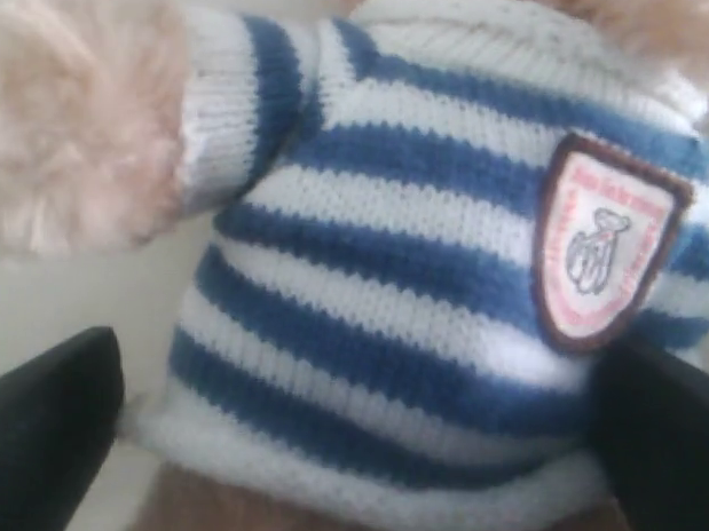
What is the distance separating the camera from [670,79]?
89mm

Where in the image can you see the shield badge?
(603,250)

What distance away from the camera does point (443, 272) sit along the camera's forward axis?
0.081m

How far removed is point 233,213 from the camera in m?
0.088

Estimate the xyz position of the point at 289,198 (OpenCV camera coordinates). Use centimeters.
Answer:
(-1.0, -1.0, 8.4)

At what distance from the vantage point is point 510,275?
0.082 meters

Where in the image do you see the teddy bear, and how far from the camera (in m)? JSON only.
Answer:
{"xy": [391, 278], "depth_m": 0.082}

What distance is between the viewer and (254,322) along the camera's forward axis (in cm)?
8.8

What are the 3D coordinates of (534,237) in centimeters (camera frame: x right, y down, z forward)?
(2.6, -0.4, 8.3)

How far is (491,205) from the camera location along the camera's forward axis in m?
0.082

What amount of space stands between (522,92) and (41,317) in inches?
5.24

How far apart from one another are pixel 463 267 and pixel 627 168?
3.0 centimetres

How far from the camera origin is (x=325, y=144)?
0.084 meters

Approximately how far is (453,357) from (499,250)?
0.67 inches

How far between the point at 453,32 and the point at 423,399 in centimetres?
5.7

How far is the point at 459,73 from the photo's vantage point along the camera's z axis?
0.086 m
